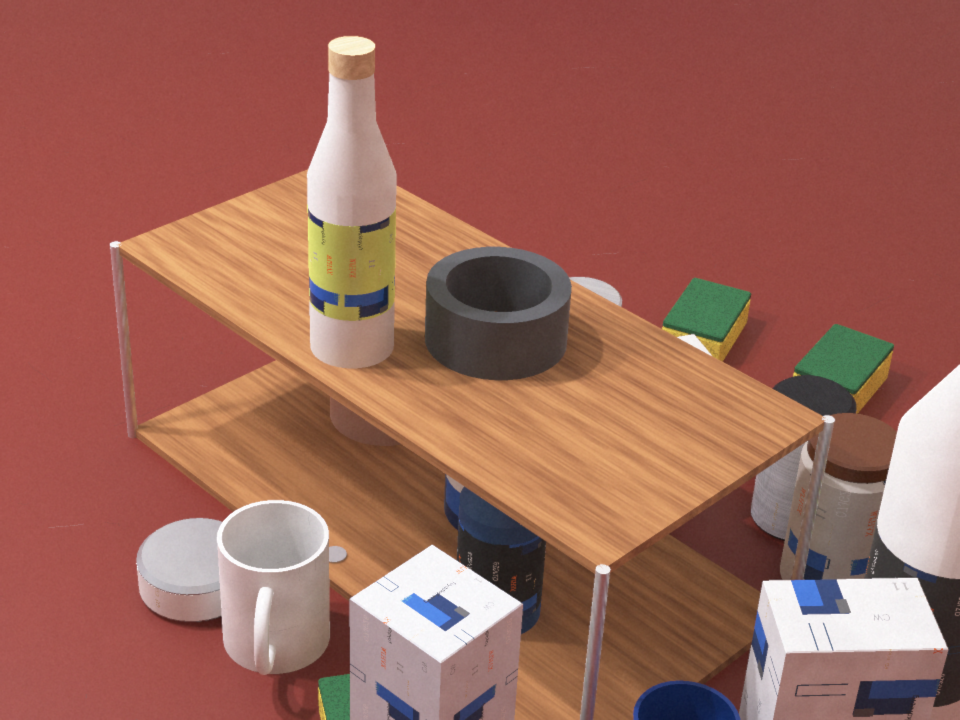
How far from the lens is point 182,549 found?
1242 millimetres

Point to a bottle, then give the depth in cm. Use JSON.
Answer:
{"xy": [351, 219], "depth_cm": 111.4}

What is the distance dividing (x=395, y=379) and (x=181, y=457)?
0.936 feet

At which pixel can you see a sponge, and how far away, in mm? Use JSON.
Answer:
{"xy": [710, 315], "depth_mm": 1542}

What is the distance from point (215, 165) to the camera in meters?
1.817

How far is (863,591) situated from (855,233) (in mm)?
775

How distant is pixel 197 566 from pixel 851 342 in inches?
24.90

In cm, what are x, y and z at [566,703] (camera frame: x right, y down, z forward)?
(6.0, 23.9, 116.6)

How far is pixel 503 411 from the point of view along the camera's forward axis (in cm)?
114.6

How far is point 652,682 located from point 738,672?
6.8cm

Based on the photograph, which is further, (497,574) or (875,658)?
(497,574)

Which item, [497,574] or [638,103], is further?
[638,103]

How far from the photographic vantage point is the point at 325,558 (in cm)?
116.5

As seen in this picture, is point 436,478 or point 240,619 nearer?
point 240,619

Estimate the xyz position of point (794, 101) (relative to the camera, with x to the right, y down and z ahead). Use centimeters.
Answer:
(37.8, -31.1, 201.4)

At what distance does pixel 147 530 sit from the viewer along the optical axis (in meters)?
1.312

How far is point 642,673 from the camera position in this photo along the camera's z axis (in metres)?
1.194

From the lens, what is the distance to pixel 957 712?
114.8 cm

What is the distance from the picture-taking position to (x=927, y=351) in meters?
1.571
